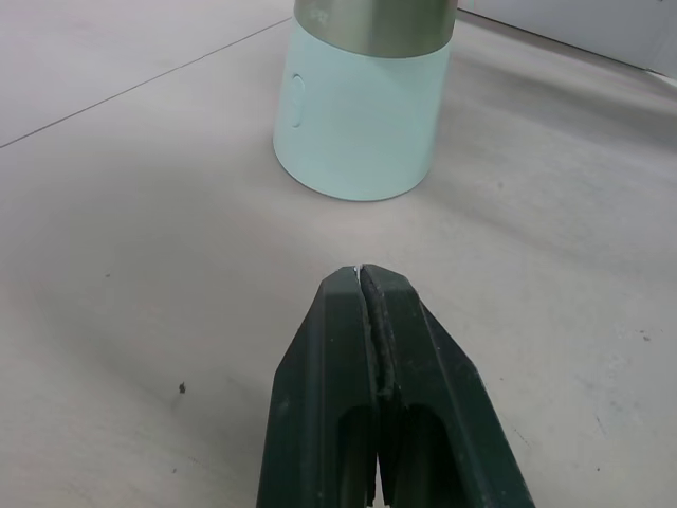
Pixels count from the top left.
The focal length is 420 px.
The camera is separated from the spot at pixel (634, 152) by 23.2 cm.
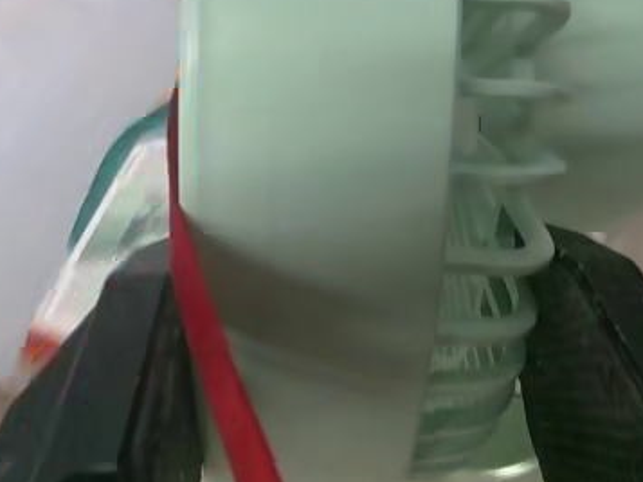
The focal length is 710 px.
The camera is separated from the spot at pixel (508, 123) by 7.5 cm.
